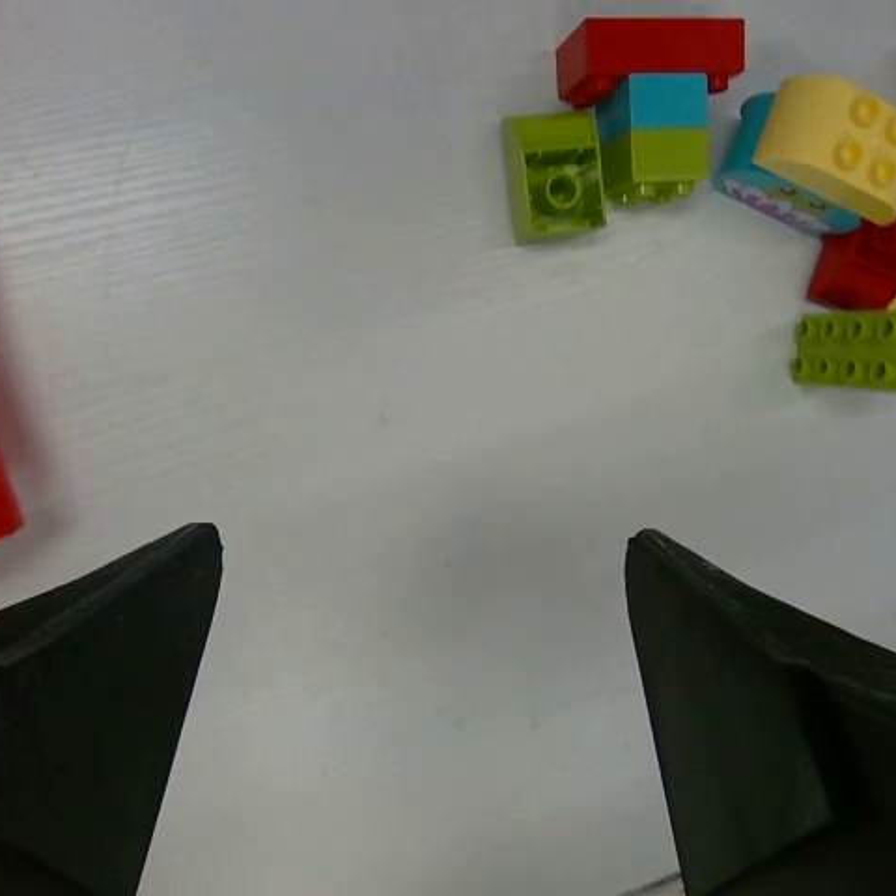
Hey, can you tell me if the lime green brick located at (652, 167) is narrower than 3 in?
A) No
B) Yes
B)

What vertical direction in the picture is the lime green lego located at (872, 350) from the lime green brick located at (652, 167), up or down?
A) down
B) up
A)

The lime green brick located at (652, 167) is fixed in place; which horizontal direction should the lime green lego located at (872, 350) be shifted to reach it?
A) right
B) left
B)

